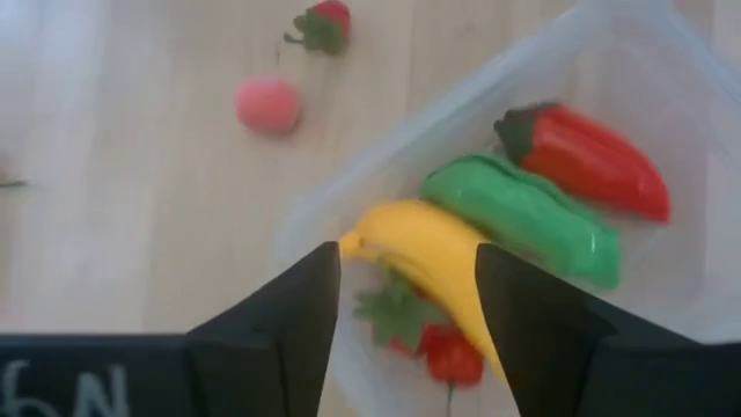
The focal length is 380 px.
Q: If someone looked at this image through the back of the sheet, on which side of the banana would they see the red pepper located at [591, 168], left or right?
A: left
Q: If the banana were turned to face the red pepper located at [591, 168], would it be facing to the right or left in the photo?
A: right
Q: Suppose a haze effect is added that grows stronger toward the top of the picture; which of the red pepper located at [591, 168] or the banana looks hazier?
A: the red pepper
